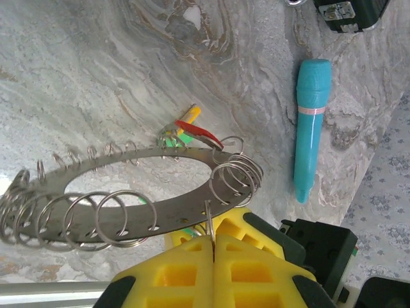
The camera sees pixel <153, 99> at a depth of 246 millimetres.
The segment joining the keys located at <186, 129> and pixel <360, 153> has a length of 482 millimetres.
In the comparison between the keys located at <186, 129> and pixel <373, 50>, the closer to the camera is the keys located at <186, 129>.
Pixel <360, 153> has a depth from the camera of 570 millimetres.
